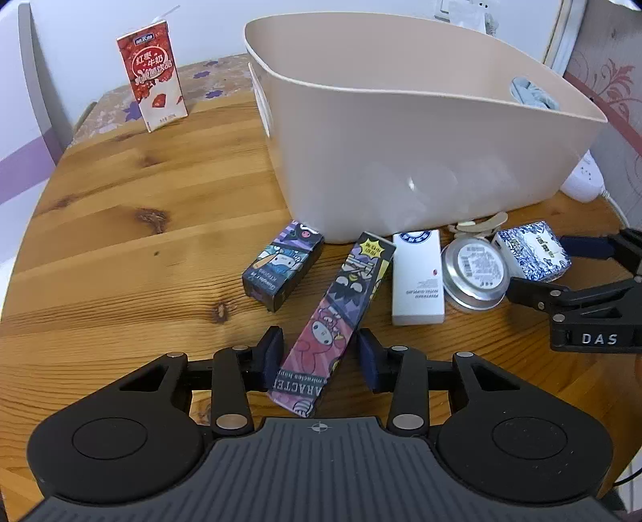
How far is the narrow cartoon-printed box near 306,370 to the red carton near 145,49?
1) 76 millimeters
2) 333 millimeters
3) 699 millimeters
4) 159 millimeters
2

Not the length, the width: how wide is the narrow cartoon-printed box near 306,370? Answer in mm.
21 millimeters

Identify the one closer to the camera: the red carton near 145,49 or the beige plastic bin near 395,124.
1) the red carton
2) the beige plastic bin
2

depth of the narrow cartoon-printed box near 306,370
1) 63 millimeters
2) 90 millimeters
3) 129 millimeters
3

